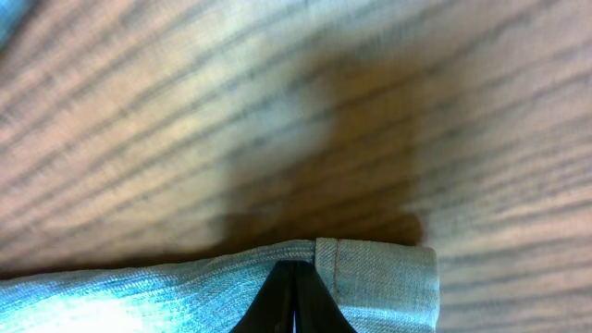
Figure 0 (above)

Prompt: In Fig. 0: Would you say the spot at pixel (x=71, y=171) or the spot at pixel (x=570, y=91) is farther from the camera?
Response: The spot at pixel (x=71, y=171)

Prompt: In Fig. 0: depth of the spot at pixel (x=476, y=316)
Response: ~9.9 cm

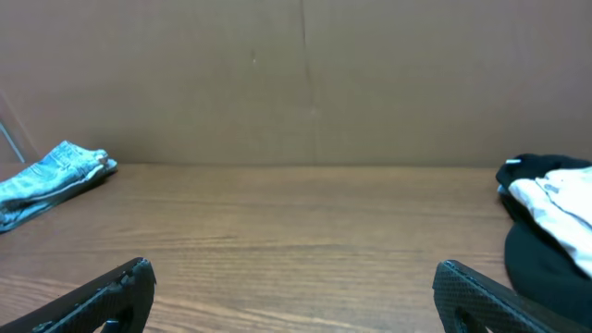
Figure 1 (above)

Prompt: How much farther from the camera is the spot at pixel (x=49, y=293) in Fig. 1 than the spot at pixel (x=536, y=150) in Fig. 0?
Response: 29.6 cm

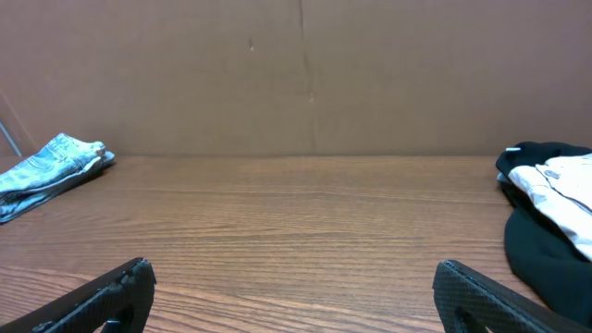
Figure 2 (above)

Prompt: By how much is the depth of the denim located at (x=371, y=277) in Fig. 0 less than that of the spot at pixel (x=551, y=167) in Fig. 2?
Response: 30.3 cm

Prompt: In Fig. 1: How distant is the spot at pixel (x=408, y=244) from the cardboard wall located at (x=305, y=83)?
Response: ~34.1 cm

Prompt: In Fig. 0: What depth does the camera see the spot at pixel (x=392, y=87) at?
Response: ~8.1 cm

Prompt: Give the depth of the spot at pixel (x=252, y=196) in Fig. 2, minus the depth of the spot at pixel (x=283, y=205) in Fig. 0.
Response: 42.7 cm

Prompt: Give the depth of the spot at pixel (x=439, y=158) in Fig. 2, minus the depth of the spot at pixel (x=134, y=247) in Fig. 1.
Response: 13.3 cm

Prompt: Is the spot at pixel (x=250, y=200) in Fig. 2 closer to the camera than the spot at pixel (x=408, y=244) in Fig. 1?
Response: No

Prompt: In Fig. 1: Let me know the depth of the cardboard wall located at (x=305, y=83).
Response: ~57.4 cm

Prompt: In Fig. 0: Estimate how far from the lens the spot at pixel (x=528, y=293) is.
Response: ~9.4 cm

